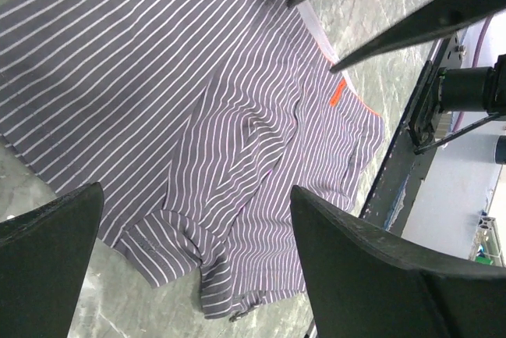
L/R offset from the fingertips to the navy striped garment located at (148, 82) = left 3 centimetres
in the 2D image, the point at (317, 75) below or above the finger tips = above
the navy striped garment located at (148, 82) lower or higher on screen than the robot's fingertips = higher
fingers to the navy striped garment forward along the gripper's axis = 9 centimetres
